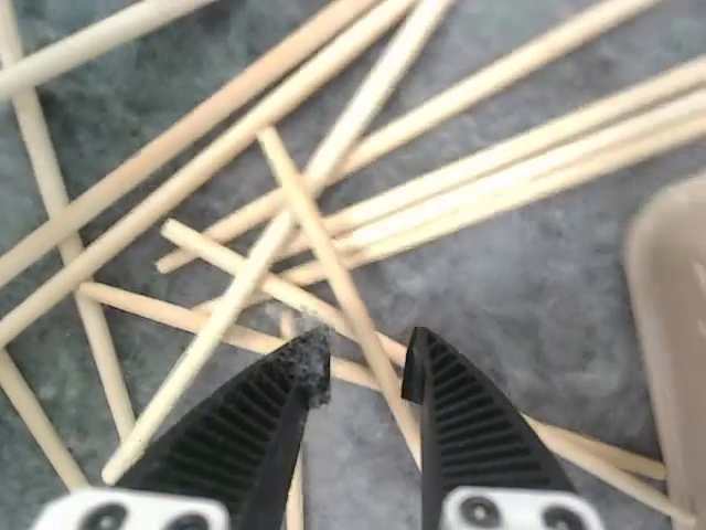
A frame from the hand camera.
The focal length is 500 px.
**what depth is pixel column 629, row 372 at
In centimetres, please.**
Pixel column 629, row 372 sits about 17.5 cm away.

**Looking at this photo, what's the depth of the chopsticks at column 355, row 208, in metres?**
I'd say 0.154 m.

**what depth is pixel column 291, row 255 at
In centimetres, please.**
Pixel column 291, row 255 sits about 15.8 cm away.

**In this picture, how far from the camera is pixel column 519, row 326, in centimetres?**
I'd say 16.8 cm.

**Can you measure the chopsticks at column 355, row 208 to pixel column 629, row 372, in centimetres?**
Around 11.2 cm, point to point.

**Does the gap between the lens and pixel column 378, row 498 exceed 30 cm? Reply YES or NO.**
NO

